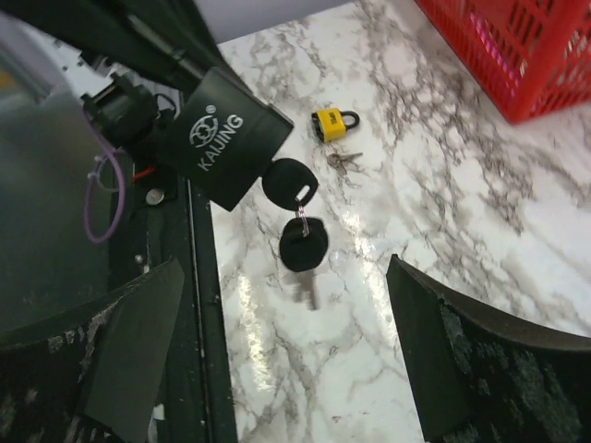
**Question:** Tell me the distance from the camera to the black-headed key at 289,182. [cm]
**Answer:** ~19.0 centimetres

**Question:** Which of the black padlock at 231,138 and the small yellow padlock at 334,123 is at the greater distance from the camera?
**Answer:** The small yellow padlock

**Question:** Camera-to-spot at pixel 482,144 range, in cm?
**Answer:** ~50.2 centimetres

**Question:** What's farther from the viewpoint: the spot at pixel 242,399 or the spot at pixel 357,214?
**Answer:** The spot at pixel 357,214

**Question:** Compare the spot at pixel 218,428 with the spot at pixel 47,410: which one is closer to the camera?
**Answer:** The spot at pixel 47,410

